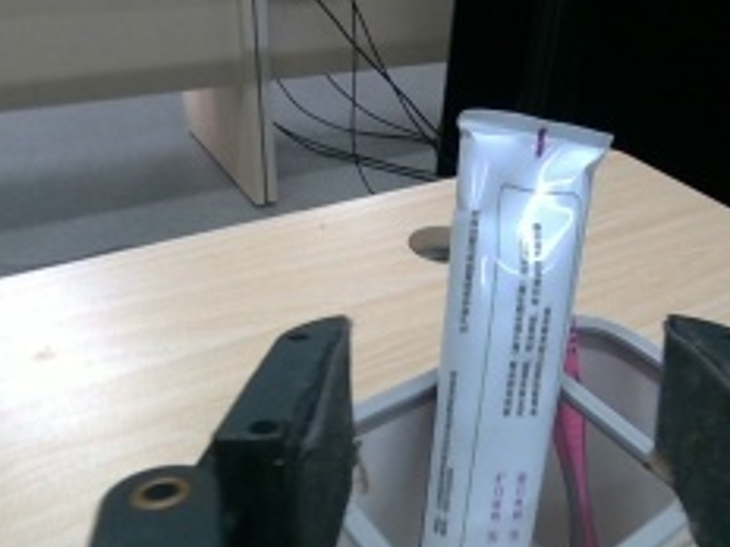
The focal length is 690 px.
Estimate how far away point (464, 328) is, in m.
0.18
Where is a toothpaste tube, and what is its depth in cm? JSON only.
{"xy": [530, 158], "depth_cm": 17.2}
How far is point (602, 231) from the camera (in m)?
0.52
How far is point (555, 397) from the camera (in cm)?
18.5
